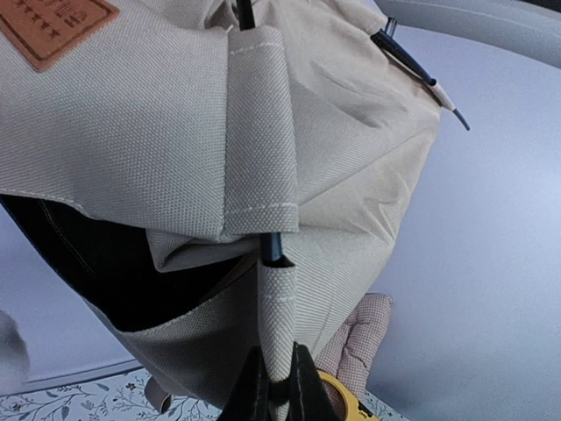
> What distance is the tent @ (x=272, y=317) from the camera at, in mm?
Around 74 millimetres.
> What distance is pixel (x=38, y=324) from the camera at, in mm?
Around 356 millimetres.
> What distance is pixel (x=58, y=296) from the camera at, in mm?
Around 374 millimetres.
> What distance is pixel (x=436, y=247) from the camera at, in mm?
Around 625 millimetres.
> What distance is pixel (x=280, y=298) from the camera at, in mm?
Around 74 millimetres.
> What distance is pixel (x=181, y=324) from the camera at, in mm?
Around 89 millimetres.
